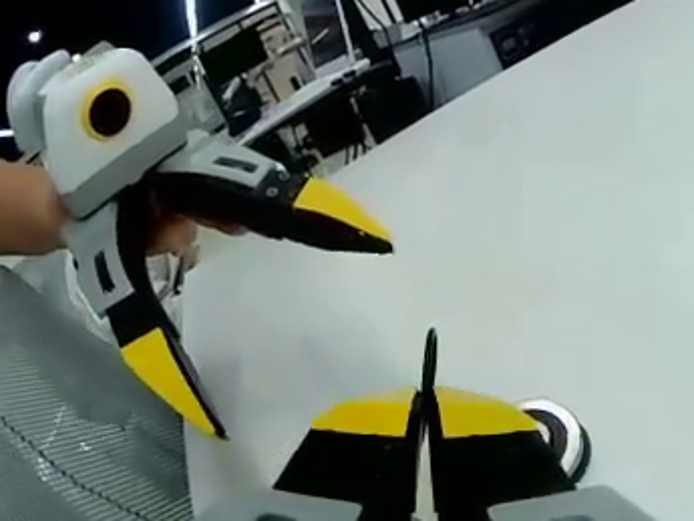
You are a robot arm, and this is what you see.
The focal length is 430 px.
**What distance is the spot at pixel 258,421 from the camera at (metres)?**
0.253 metres.

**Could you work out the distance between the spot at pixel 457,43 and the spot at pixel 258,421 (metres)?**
2.166 metres.

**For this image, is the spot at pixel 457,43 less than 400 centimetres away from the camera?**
Yes.

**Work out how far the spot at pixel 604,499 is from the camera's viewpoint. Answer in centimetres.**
5.1 centimetres.

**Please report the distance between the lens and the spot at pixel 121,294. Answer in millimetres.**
162 millimetres.

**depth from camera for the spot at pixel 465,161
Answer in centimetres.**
41.8 centimetres.

